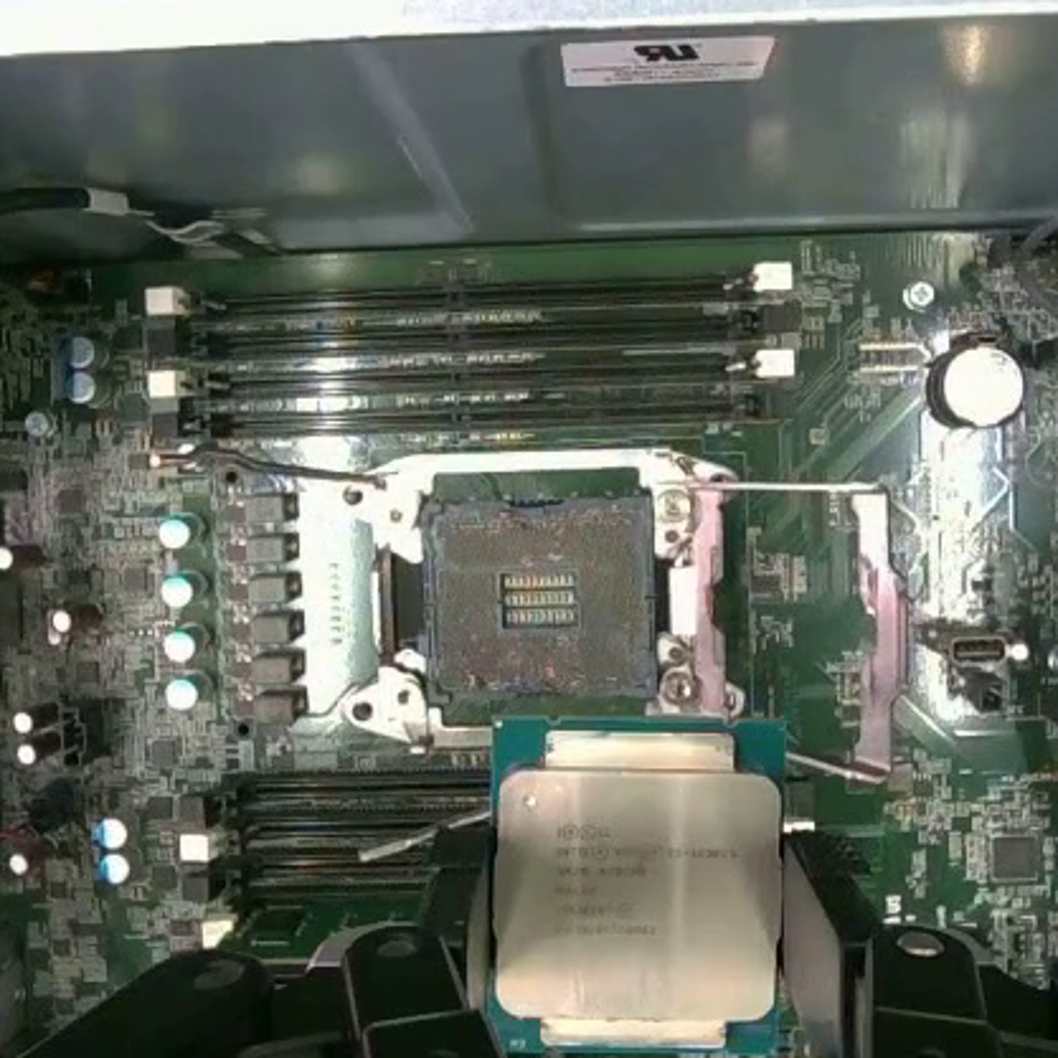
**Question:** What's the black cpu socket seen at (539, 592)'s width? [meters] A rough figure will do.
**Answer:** I'd estimate 0.06 meters.

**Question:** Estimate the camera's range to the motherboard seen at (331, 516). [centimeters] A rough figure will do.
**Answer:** Around 26 centimeters.

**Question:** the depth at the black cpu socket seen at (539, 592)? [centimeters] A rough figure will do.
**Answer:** Looks like 26 centimeters.

